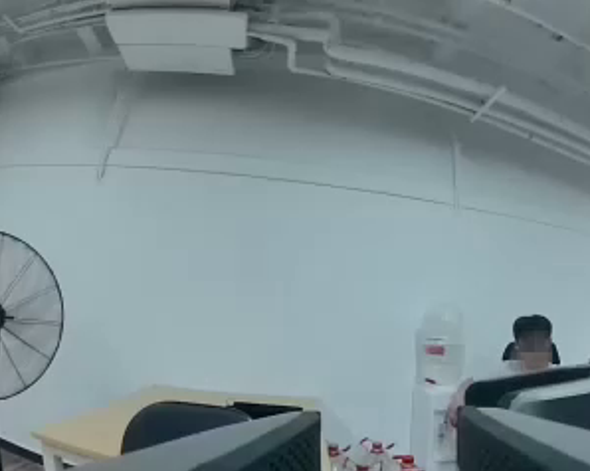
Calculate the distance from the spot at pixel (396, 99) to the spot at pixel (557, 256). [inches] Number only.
80.3
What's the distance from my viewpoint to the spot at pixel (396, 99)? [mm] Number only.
2435
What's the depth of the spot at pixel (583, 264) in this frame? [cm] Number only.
195.2
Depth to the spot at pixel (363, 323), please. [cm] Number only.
190.1
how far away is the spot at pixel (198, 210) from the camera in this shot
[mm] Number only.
2164
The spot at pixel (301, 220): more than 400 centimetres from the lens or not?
Nope.
